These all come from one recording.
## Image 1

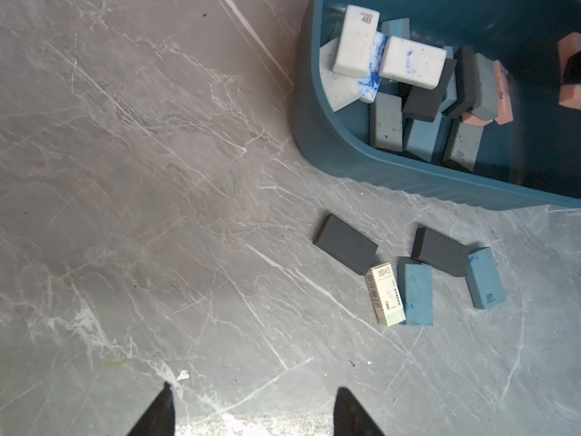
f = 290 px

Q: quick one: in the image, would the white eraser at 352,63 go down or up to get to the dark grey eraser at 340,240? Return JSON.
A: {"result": "down"}
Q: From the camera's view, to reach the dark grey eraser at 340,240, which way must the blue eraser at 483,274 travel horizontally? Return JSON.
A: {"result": "left"}
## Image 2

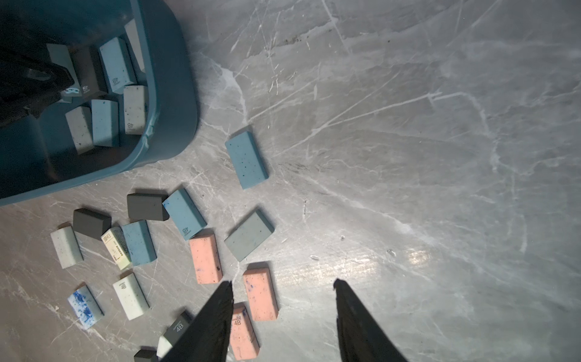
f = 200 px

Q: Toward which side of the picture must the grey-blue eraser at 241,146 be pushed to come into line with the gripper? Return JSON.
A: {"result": "right"}
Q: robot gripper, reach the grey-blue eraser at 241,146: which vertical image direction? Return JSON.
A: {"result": "up"}
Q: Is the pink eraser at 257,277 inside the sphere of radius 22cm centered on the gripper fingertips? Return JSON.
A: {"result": true}
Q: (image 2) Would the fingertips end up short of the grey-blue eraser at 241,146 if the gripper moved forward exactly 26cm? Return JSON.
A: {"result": false}
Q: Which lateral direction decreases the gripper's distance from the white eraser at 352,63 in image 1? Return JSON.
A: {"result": "right"}
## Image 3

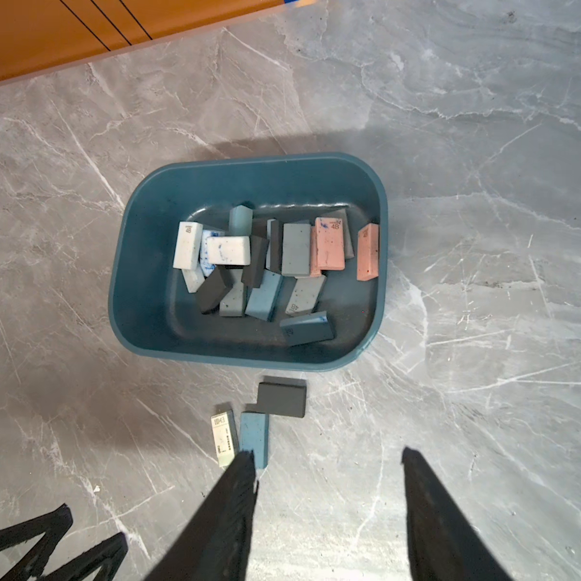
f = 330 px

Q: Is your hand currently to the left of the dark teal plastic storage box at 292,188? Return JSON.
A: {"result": false}
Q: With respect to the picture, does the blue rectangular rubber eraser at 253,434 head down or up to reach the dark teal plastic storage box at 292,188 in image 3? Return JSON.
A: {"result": "up"}
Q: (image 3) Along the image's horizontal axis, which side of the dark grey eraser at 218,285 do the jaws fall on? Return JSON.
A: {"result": "right"}
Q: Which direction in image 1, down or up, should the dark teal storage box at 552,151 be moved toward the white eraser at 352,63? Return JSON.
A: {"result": "up"}
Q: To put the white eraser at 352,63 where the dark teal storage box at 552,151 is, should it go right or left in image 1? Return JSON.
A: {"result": "right"}
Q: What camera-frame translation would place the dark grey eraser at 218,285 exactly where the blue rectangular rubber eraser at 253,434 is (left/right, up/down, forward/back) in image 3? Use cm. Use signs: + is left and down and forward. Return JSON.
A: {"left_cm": -3.8, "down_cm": 12.6, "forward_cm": -1.8}
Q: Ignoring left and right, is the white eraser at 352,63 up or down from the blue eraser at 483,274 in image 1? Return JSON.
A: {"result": "up"}
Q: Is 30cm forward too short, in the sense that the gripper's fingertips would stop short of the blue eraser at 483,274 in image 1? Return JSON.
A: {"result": false}
